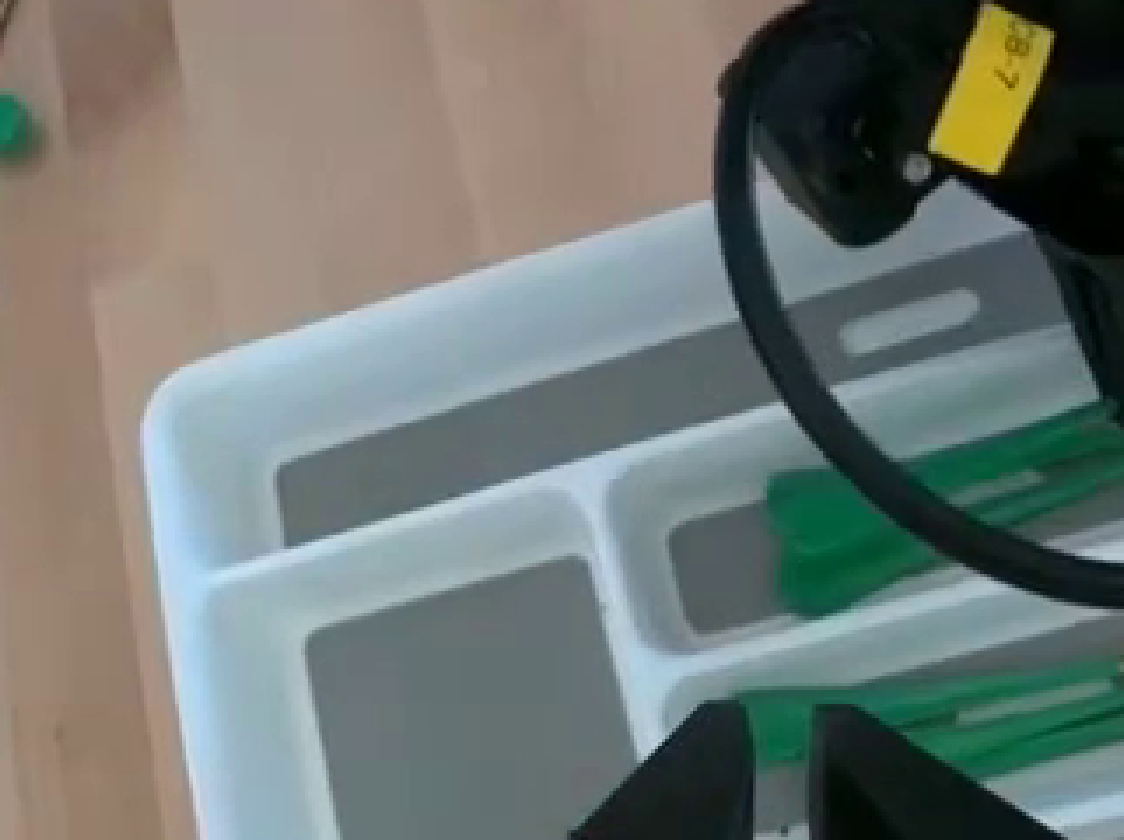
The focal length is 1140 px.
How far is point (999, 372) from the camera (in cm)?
32.2
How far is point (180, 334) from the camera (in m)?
0.39
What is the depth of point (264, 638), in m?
0.34
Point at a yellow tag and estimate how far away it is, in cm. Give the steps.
Position in the image: (996, 78)
Endpoints: (953, 75), (1031, 106)
Span in pixels = √((1031 − 953)² + (106 − 75)²) = 84 px
Actual span ≈ 1.5 cm
Depth = focal length × actual span / span in pixels = 1140 × 1.5 / 84 = 20.4 cm
